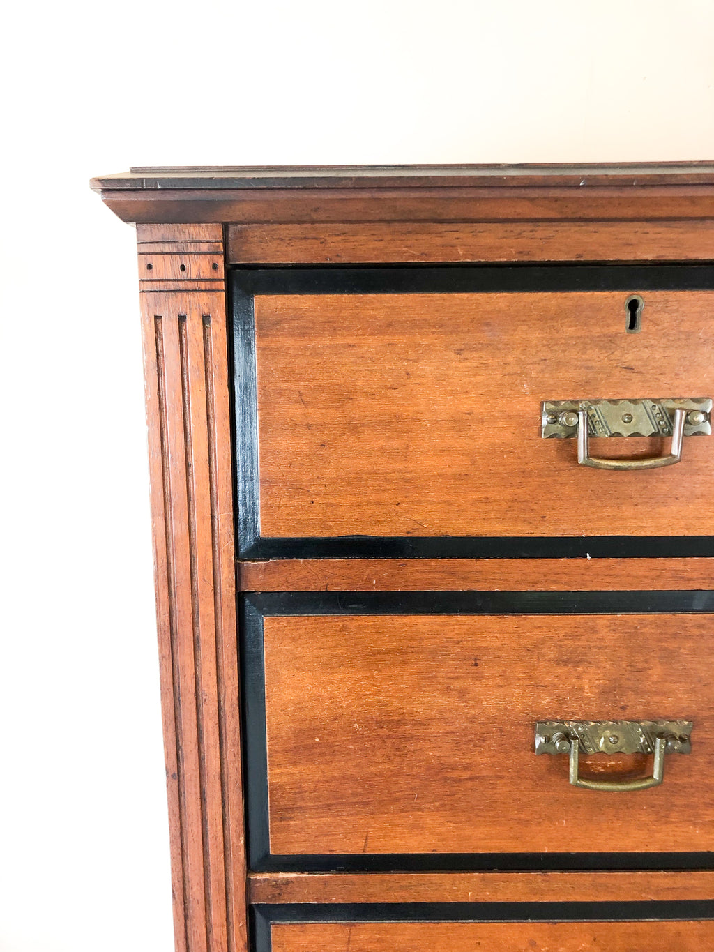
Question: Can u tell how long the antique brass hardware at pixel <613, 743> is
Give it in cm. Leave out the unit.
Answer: 11.4

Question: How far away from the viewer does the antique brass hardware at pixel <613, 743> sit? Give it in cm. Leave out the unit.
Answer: 62.6

